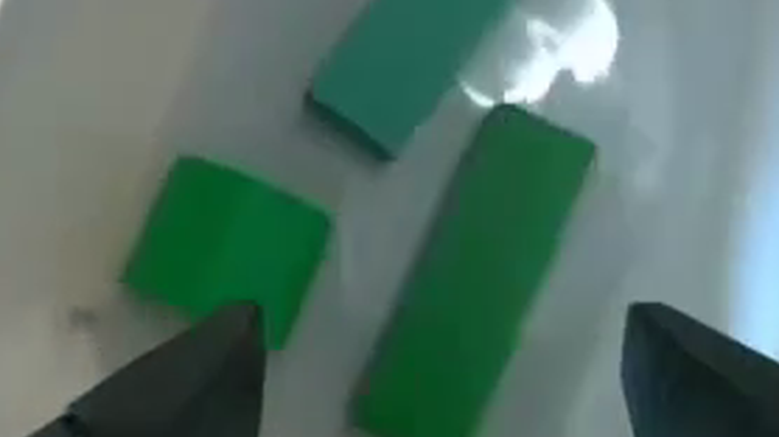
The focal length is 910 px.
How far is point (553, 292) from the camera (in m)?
0.203
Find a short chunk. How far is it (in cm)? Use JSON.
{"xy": [222, 247], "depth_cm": 18.6}
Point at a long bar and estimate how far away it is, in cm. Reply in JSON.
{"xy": [438, 4], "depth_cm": 20.0}
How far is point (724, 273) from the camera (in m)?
0.202
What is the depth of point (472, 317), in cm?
19.1
